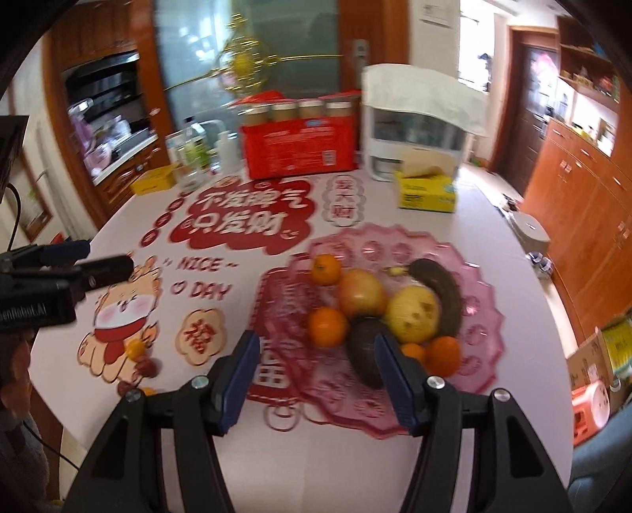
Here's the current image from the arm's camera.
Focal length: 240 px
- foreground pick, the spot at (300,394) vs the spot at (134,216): the spot at (300,394)
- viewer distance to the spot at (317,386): 20.8 cm
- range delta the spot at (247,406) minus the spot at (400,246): -9.1 cm
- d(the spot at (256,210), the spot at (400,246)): 31.8 cm
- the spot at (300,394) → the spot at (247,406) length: 10.0 cm
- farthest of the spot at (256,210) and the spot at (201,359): the spot at (256,210)
